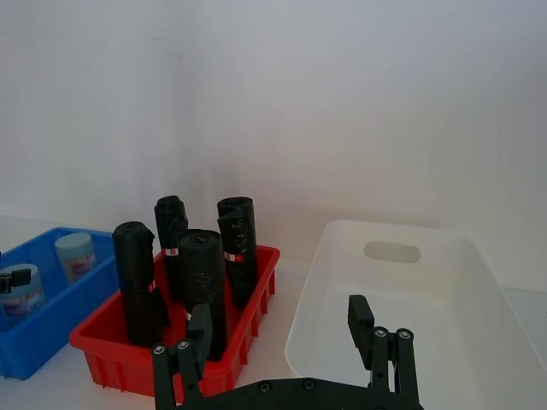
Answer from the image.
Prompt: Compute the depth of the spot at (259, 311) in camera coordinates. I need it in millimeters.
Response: about 448mm

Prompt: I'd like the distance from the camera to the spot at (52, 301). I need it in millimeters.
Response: about 397mm

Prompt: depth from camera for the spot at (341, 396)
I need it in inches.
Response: about 4.0in

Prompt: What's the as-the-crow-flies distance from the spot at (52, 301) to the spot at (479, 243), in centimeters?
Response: about 59.8cm

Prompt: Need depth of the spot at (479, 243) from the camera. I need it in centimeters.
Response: about 51.7cm

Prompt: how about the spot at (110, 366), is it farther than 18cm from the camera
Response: yes

